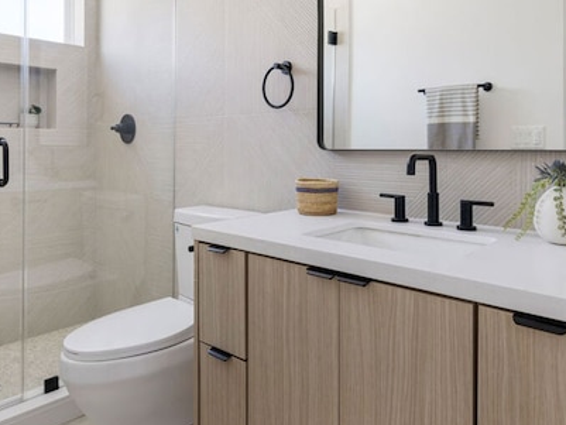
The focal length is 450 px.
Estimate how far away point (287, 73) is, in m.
1.793
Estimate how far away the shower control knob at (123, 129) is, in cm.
234.4
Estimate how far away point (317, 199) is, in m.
1.532
